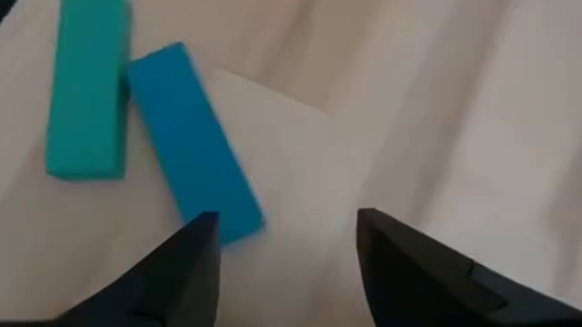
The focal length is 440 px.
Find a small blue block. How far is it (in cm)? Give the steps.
Position in the image: (209, 187)
Endpoints: (148, 54), (233, 240)
Apparent span = √((233 - 148)² + (240 - 54)²) = 205 px
Physical span ≈ 7.3 cm
Distance = focal length · physical span / apparent span = 440 · 7.3 / 205 = 15.7 cm
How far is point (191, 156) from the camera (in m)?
0.15
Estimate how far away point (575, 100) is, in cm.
15.9
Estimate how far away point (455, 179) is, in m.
0.15
